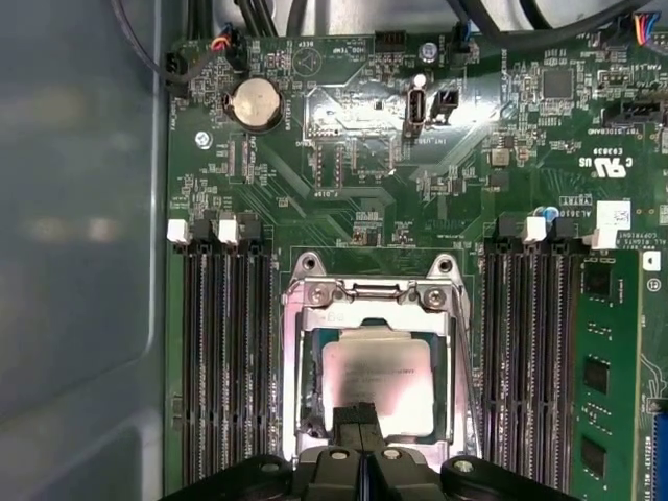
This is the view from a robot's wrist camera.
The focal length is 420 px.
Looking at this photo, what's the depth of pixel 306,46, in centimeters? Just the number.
17.4

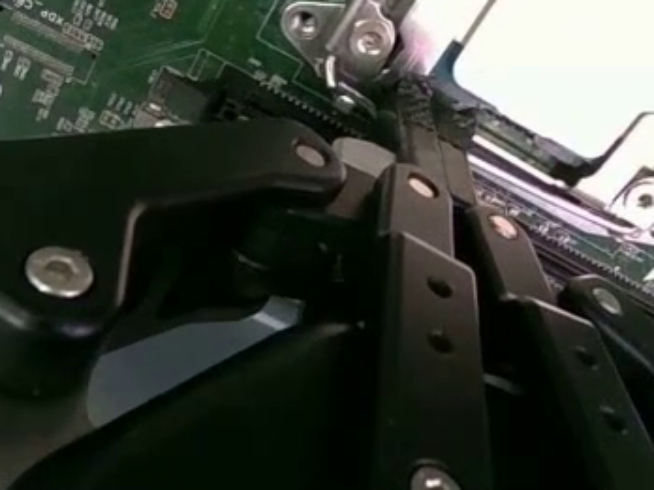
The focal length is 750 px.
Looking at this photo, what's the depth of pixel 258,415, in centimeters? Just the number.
7.4

